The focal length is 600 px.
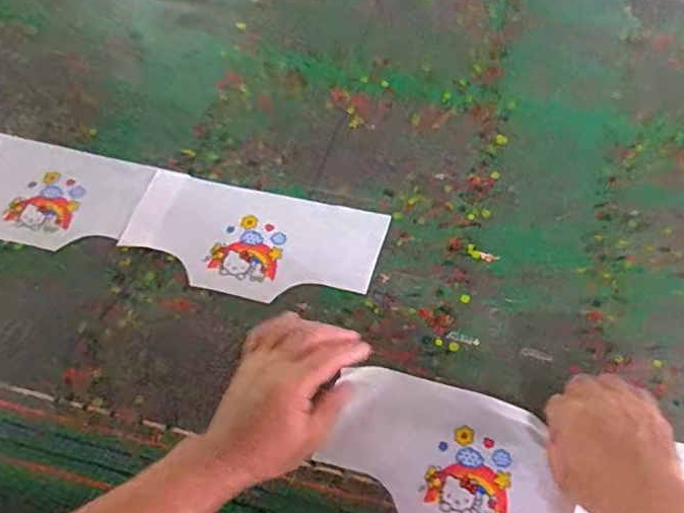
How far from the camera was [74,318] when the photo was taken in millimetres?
671

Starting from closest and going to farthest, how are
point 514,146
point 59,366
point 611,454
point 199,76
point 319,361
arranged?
point 611,454 < point 319,361 < point 59,366 < point 514,146 < point 199,76

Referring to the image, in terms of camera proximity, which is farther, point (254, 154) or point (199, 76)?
point (199, 76)

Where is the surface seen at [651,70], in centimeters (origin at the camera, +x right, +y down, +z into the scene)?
(40.3, -24.4, 74.7)

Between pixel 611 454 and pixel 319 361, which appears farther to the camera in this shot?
pixel 319 361

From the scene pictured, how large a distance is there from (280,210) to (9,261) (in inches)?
11.68

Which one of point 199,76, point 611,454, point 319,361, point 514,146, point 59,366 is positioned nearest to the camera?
point 611,454

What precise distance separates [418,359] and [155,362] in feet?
0.885

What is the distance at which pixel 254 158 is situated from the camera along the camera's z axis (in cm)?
73.9

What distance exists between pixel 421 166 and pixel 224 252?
9.75 inches

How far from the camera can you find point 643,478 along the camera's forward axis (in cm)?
41.5

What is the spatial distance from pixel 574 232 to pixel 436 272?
0.543 feet

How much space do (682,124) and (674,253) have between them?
0.617 ft

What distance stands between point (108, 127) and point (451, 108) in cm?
43.8

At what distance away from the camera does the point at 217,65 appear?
0.861 m

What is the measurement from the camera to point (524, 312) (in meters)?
0.617

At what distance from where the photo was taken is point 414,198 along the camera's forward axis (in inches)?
27.51

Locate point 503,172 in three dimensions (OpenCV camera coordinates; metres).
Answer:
(0.195, -0.100, 0.705)

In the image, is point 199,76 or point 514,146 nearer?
point 514,146

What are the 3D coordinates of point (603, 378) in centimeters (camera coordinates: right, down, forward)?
(23.4, 10.9, 50.7)

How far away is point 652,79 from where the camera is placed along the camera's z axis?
740 mm

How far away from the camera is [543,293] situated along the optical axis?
625 millimetres

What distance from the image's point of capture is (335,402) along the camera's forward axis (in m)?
0.545
